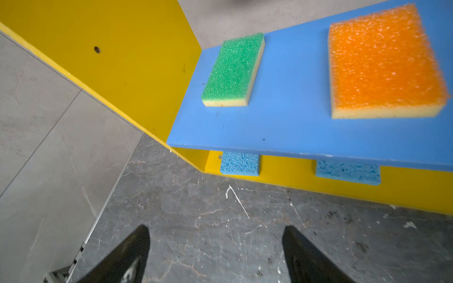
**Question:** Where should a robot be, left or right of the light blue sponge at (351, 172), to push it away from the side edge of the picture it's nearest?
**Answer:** Right.

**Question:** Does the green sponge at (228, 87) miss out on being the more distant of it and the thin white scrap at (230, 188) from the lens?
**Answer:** Yes.

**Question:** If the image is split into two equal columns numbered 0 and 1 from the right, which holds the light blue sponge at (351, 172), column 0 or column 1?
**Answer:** Column 0.

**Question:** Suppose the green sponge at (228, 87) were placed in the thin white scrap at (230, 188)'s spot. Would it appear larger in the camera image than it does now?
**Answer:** No.

